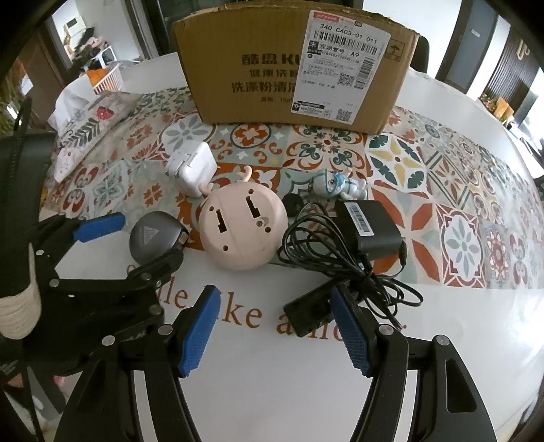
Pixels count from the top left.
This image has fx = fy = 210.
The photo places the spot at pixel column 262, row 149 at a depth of 22.3 centimeters.
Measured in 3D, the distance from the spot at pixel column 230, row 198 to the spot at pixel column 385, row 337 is 13.8 centimeters.
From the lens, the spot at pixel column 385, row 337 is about 6.8 centimeters away.
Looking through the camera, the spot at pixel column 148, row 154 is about 23.5 centimeters away.
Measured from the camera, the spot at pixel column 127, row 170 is 22.7 centimeters away.
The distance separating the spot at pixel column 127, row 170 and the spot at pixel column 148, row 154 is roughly 3.7 centimeters.
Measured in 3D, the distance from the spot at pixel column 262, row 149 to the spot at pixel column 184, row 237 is 12.9 centimeters.
